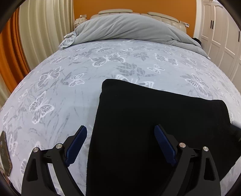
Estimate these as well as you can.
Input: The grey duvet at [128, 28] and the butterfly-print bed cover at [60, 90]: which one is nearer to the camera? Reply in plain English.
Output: The nearer one is the butterfly-print bed cover.
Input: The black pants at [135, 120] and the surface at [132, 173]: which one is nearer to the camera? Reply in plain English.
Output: The nearer one is the surface at [132, 173].
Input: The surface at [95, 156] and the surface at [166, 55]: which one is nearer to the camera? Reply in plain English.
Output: The nearer one is the surface at [95, 156].
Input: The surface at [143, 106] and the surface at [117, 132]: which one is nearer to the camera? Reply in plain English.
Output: The nearer one is the surface at [117, 132].
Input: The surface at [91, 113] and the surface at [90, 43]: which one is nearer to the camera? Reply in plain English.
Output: The nearer one is the surface at [91, 113].
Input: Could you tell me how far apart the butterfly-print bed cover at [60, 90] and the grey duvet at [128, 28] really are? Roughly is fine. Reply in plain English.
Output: Around 75 centimetres, point to point.
